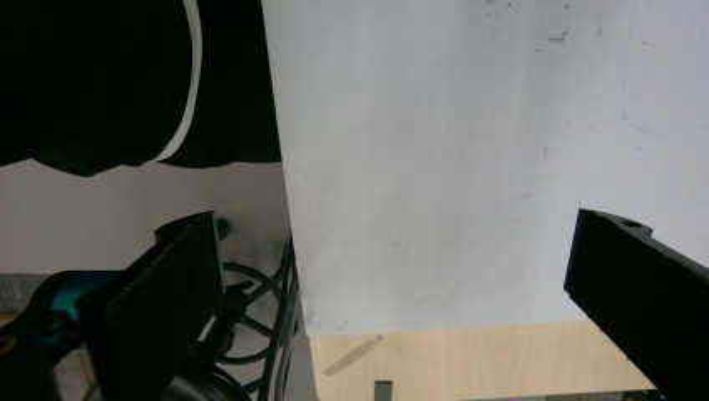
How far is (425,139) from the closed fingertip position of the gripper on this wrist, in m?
0.225

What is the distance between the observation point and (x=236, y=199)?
1044 millimetres

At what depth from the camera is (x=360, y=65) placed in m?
0.304

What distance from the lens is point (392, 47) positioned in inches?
11.80

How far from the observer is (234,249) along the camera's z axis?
1090 millimetres

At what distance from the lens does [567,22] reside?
0.294 m

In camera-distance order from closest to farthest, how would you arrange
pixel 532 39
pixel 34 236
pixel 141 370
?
pixel 141 370
pixel 532 39
pixel 34 236

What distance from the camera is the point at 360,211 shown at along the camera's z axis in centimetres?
34.3

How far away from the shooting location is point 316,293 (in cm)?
37.1

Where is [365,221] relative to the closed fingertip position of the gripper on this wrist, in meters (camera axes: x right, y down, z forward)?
(0.002, 0.014, 0.234)

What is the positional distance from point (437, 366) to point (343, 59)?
354 mm

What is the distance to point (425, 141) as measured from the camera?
323mm

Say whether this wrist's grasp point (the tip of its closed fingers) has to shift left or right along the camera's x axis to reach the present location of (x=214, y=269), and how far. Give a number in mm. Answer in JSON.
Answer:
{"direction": "left", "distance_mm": 45}

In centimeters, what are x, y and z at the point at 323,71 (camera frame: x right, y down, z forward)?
(-2.6, -10.8, 30.5)

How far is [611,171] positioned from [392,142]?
0.670 ft

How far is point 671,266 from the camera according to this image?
6.9 cm

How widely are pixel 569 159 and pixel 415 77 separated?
0.524 feet

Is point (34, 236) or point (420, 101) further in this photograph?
point (34, 236)

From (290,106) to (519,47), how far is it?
0.650 ft

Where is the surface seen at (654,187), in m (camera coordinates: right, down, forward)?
(0.281, -0.011, 0.337)

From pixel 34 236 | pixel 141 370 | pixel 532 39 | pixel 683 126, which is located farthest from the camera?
pixel 34 236

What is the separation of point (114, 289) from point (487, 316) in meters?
0.380

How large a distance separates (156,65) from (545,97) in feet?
1.186

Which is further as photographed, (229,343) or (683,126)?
(229,343)

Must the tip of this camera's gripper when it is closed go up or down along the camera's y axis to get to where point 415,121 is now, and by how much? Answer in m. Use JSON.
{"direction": "up", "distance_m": 0.075}

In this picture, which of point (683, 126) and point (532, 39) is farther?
point (683, 126)

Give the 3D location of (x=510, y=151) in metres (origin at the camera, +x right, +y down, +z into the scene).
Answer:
(0.141, -0.044, 0.326)
